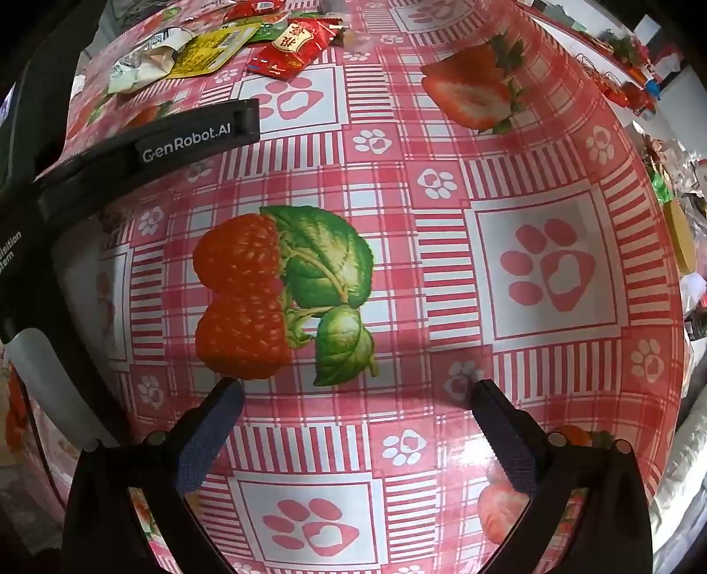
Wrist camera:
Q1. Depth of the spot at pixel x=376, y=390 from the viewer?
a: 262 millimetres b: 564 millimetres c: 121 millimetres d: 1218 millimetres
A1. c

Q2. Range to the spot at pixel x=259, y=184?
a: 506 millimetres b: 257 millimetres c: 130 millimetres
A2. c

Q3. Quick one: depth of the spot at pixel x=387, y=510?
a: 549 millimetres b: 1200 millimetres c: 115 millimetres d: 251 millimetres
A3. c

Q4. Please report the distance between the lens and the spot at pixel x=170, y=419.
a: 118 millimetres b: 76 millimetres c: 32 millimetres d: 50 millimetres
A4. a

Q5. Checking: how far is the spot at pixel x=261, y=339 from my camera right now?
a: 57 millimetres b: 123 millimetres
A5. b

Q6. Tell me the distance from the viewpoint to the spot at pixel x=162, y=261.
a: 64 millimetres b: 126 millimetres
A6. b

